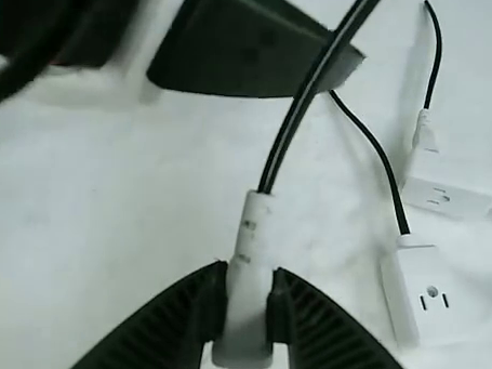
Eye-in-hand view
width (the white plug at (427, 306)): 4 cm
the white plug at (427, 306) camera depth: 24 cm
